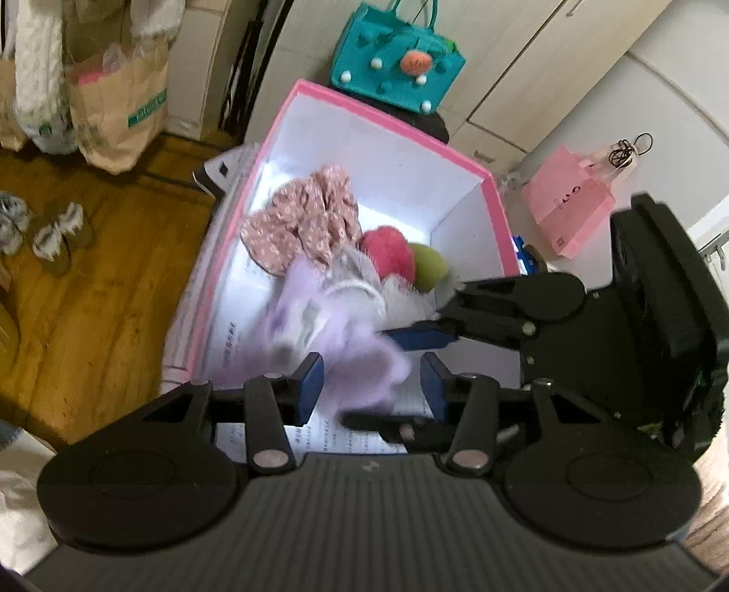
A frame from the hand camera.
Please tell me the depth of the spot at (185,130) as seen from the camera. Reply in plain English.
Close to 1033 millimetres.

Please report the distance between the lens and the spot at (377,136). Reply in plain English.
Roughly 275 millimetres.

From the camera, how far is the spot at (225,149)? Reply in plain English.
Looks like 1138 millimetres.

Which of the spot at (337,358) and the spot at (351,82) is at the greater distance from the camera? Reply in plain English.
I'd go with the spot at (351,82).

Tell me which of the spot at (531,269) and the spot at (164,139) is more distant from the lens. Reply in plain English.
The farther one is the spot at (164,139).

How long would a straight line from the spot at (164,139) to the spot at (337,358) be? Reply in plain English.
Best guess: 1271 millimetres.

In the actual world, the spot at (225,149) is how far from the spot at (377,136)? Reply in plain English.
approx 1087 millimetres

